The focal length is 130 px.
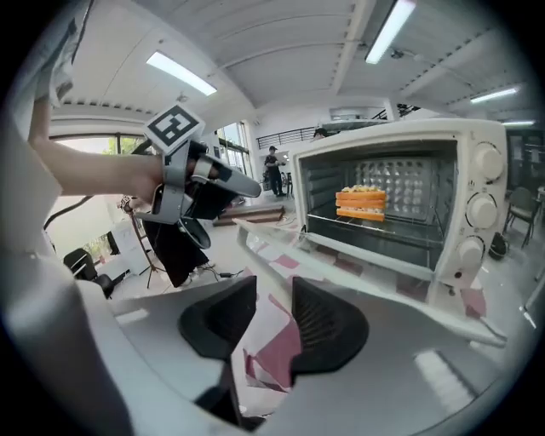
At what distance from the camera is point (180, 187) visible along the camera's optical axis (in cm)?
13.6

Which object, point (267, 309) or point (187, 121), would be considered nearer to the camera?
point (187, 121)

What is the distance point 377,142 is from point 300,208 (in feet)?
0.789

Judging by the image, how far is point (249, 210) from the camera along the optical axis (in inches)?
131.45

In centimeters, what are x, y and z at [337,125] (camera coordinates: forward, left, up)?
(210.6, -123.3, 172.8)

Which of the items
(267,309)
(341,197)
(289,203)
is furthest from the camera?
(289,203)

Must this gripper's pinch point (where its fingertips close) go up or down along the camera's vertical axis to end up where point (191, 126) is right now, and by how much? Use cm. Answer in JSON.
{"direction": "up", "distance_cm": 15.8}

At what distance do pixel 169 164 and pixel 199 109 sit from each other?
11.649 feet

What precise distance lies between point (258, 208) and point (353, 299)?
3363 mm

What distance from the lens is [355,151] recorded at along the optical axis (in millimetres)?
216

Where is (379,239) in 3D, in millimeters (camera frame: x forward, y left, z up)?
(212, -207, -54)

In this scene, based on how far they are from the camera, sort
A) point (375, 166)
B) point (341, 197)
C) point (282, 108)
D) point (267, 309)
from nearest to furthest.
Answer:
point (267, 309)
point (341, 197)
point (375, 166)
point (282, 108)

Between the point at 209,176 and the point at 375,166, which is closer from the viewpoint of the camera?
the point at 209,176

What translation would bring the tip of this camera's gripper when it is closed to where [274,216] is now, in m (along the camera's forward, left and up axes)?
(2.773, 0.009, -0.035)

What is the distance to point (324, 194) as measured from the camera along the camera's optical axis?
391mm

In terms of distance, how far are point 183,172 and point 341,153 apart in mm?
297

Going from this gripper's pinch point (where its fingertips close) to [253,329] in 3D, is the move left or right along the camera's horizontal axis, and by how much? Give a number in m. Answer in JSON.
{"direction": "left", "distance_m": 0.028}

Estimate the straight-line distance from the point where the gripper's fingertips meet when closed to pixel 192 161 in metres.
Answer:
0.161

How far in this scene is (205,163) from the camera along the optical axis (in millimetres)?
150

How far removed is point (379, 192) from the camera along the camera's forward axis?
0.214 m

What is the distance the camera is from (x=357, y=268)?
0.763 ft

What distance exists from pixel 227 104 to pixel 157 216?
3461 mm

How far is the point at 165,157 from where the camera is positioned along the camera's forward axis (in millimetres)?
114

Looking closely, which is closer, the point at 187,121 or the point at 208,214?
the point at 187,121

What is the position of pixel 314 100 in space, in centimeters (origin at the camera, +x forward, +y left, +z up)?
(228.4, -89.1, 256.1)

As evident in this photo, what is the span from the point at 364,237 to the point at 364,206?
0.066m

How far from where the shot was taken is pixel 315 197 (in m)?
0.368
